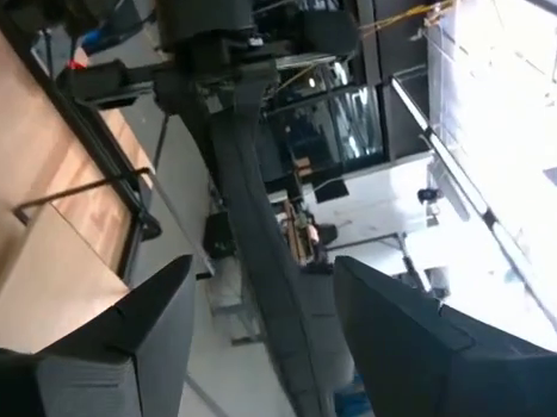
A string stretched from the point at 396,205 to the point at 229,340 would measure 2.50 metres.
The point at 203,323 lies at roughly 3.14 metres from the camera.
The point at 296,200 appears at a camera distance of 4.36 metres.
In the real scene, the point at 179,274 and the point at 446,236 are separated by 4.92 metres, point to point.
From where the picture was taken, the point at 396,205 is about 4.74 metres away.
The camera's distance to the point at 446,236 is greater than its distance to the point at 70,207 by 4.07 metres.
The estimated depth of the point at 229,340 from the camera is 3.63 metres.
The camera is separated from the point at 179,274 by 0.09 metres.
